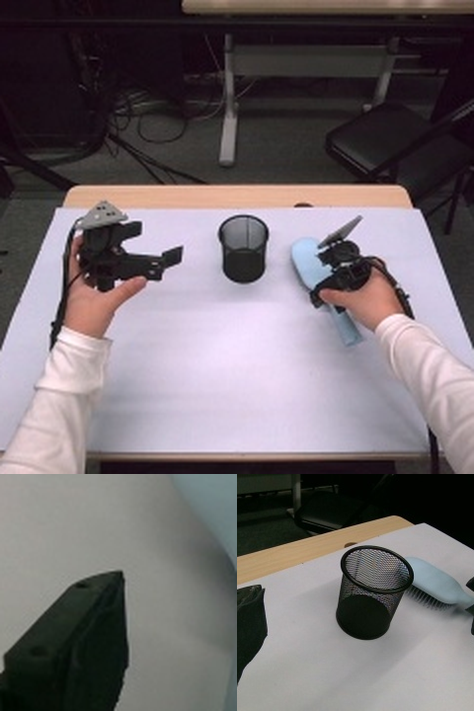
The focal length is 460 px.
Please report the distance between the lens and pixel (5, 619).
1) 22.8 cm 2) 56.7 cm 3) 35.9 cm 4) 14.4 cm
=> 4
Would you say pixel (91, 619) or pixel (145, 513) is farther from the camera?
1) pixel (91, 619) 2) pixel (145, 513)
=> 2
Is pixel (22, 595) less than 34 cm out from the lens?
1) No 2) Yes
=> 2
What depth does the camera see pixel (89, 521) at?
1) 13.7 cm 2) 28.1 cm
=> 1
